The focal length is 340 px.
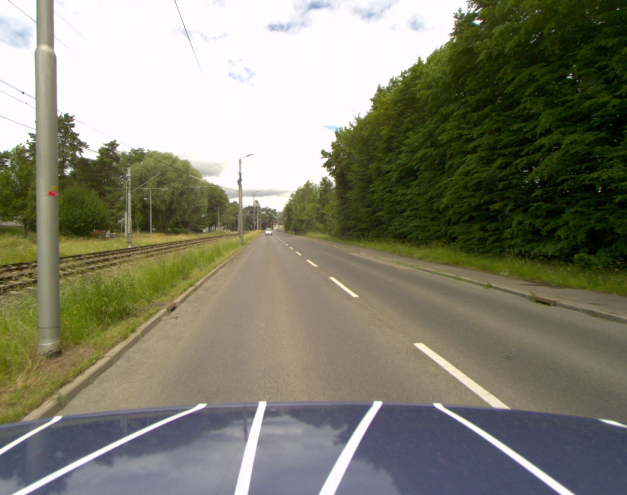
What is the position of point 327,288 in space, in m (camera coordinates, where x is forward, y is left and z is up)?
(9.53, -0.29, -1.10)

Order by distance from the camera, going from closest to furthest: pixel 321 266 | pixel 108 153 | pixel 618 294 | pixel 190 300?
pixel 190 300 → pixel 618 294 → pixel 321 266 → pixel 108 153

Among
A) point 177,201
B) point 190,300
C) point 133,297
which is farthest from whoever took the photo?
point 177,201

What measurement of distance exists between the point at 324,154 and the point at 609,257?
28.2m

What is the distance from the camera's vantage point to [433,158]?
19.9m

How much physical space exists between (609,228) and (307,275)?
8.71m

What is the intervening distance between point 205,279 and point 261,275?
2.17 meters

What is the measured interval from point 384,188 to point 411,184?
198cm

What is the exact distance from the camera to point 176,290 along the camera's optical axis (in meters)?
8.77

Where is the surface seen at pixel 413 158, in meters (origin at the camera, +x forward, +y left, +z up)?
(21.49, -5.81, 5.39)

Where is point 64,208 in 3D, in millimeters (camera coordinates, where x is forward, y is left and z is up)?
(37370, 30450, 4642)

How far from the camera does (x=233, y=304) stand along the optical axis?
7585 mm

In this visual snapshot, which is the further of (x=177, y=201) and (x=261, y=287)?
(x=177, y=201)

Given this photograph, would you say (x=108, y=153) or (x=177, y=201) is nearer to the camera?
(x=108, y=153)

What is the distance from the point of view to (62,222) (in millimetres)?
36624

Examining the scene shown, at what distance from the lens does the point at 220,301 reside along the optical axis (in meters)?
7.84

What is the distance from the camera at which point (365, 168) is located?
29.0 metres

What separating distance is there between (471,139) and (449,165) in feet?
7.79

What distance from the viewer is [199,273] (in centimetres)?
1174

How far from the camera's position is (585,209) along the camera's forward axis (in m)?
11.7

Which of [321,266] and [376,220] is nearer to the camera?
[321,266]

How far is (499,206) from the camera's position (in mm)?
16236

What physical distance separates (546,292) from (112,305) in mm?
9989
